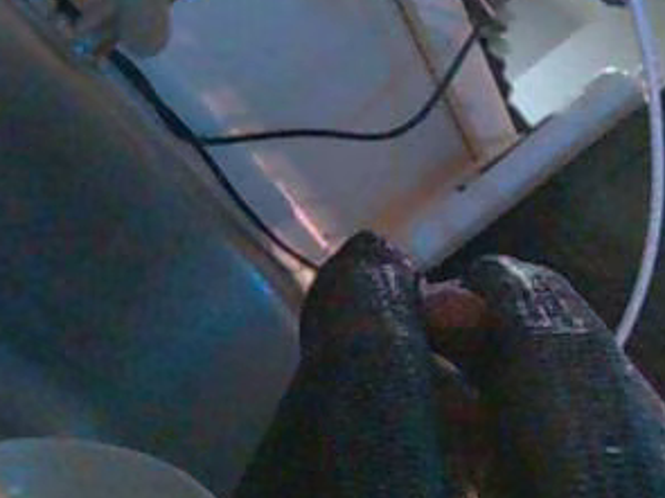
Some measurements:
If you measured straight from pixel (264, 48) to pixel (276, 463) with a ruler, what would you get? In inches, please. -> 24.5 inches
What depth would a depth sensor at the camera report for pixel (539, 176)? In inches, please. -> 29.2 inches
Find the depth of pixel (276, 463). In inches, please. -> 2.6 inches
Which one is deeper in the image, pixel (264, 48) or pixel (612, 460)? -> pixel (264, 48)
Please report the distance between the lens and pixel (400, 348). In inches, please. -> 2.9 inches
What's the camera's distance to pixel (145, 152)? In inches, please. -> 22.1 inches
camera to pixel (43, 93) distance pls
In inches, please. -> 19.5 inches
